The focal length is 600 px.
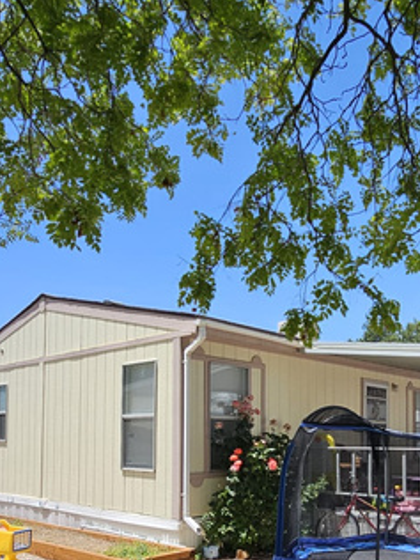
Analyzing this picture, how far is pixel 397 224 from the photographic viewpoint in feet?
15.4

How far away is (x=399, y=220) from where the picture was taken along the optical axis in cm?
470

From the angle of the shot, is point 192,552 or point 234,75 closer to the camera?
point 234,75

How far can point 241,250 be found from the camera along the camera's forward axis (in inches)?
190

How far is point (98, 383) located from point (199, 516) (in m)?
3.03

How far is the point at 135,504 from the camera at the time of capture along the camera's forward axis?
8967 mm

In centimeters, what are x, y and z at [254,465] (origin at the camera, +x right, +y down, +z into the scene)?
(65, 273, 847)

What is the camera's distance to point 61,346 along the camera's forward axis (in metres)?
11.4

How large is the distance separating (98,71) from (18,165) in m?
1.04

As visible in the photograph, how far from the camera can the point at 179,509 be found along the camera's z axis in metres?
8.25

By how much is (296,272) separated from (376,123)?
1321 mm

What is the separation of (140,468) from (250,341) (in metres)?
2.61

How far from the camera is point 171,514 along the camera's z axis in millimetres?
8325

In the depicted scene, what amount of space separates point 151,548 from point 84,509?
2.35 m

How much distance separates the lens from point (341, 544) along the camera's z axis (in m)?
6.27

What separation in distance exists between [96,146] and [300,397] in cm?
638

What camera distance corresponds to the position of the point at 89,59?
5.04 meters

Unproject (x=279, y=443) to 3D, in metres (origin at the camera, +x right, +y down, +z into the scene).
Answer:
(1.04, 2.48, 8.74)

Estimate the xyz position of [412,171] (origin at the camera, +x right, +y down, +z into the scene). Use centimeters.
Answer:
(159, -80, 485)
